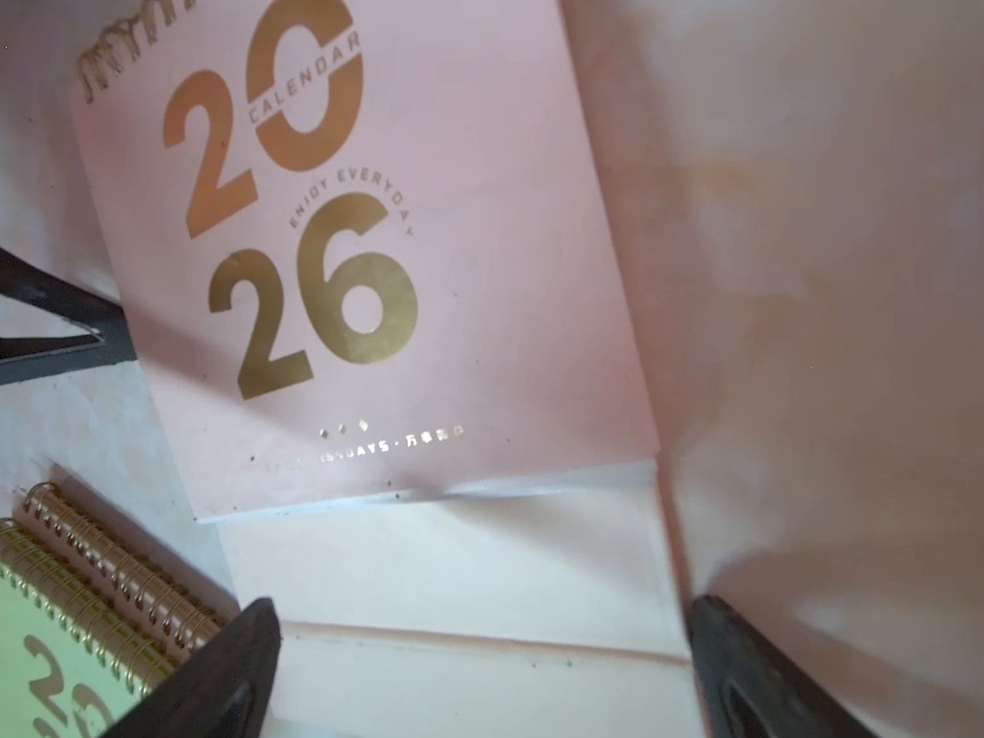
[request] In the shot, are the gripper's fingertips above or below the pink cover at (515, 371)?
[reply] Below.
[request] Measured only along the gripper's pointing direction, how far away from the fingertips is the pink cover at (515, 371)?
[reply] 2.3 centimetres.
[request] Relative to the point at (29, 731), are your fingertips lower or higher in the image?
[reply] Higher.
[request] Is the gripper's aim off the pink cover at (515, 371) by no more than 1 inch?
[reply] No.
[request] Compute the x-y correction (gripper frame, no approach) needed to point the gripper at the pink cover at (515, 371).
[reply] Right: 0.7 centimetres, up: 4.6 centimetres.
